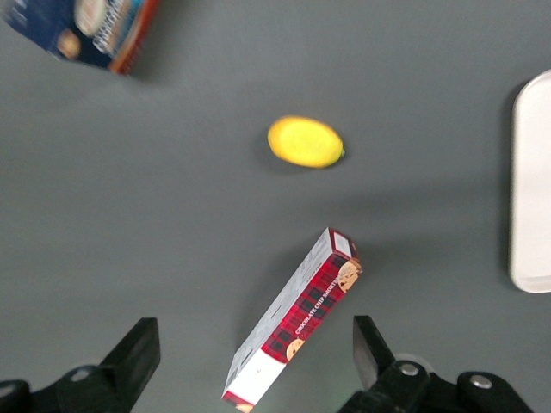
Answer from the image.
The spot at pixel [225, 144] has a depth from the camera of 405 mm.
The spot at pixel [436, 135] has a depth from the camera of 400 mm.
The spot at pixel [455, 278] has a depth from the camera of 452 mm.
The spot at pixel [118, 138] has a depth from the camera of 406 mm.
